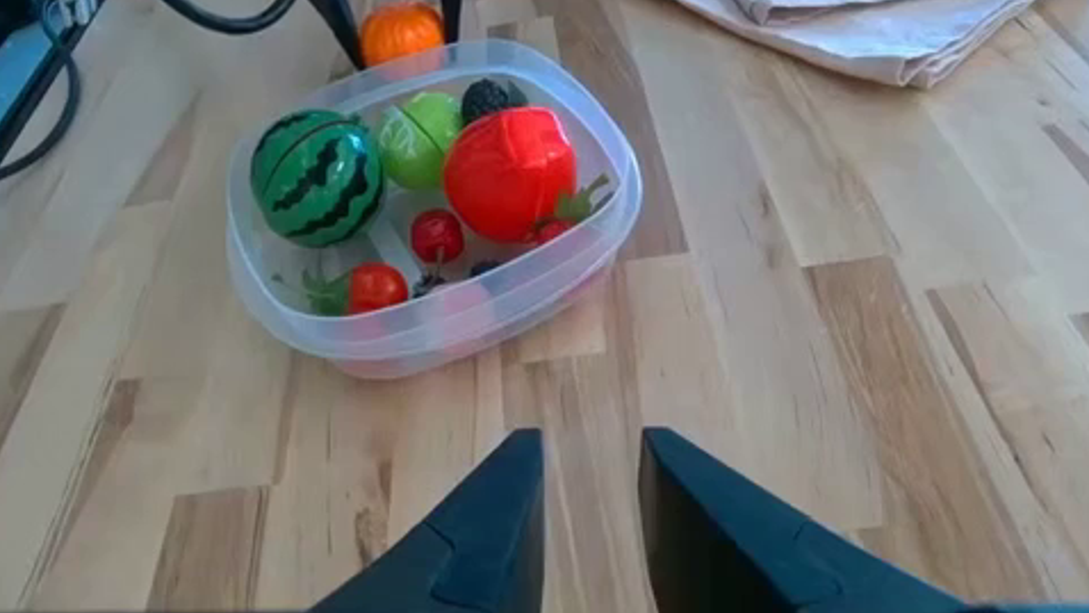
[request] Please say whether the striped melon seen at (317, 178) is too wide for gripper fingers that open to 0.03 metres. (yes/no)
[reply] Yes
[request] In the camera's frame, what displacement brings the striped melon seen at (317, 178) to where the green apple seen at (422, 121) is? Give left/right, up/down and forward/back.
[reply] 0.040 metres to the right / 0.028 metres up / 0.018 metres forward
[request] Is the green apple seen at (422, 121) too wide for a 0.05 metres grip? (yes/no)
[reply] No
